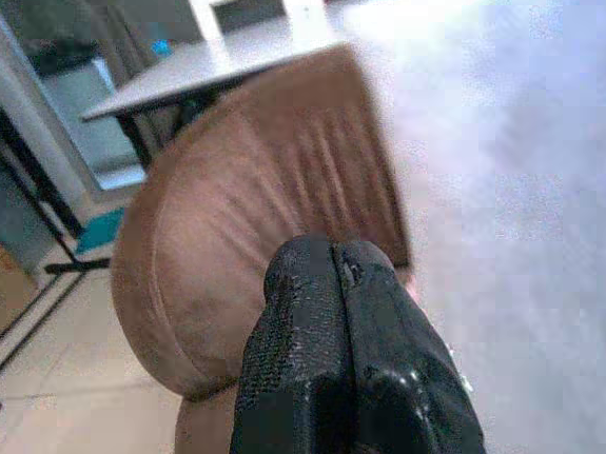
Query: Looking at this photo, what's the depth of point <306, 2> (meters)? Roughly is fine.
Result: 1.34 meters.
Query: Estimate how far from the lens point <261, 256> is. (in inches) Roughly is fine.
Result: 27 inches.
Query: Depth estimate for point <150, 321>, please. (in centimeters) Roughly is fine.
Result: 56 centimeters.
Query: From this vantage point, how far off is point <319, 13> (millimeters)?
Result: 1157 millimeters.
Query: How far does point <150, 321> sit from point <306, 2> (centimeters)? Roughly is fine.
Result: 116 centimeters.
